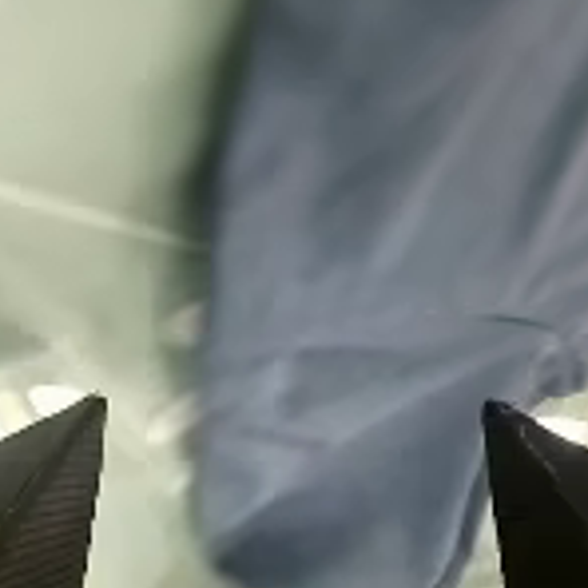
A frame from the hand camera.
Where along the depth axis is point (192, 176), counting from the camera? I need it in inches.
around 7.0in
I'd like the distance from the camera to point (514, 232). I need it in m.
around 0.293m
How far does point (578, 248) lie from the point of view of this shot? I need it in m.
around 0.338m
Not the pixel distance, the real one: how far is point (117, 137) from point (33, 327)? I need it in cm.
around 3.7cm
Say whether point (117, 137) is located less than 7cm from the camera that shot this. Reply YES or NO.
NO
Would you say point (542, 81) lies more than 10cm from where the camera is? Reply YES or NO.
YES
